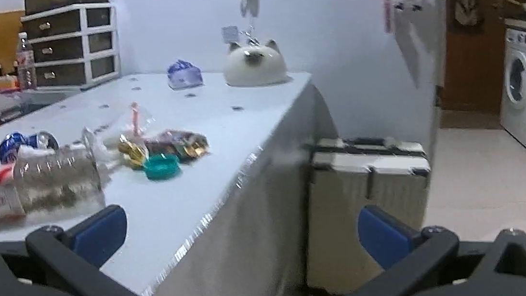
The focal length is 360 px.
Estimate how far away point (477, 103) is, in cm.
272.0
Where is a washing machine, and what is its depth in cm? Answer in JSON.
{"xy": [522, 47], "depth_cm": 204.9}
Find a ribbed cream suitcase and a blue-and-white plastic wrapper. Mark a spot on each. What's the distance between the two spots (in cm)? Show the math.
Ribbed cream suitcase: at (353, 173), depth: about 93.8 cm
Blue-and-white plastic wrapper: at (182, 75), depth: about 101.6 cm
Offset across the image: about 54.5 cm
Depth offset = 101.6 - 93.8 = 7.8 cm
Straight-line distance = sqrt(offset across the image^2 + depth offset^2) = sqrt(54.5^2 + 7.8^2) = 55.1 cm
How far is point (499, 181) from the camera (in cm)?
171.8
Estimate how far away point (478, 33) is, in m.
2.564
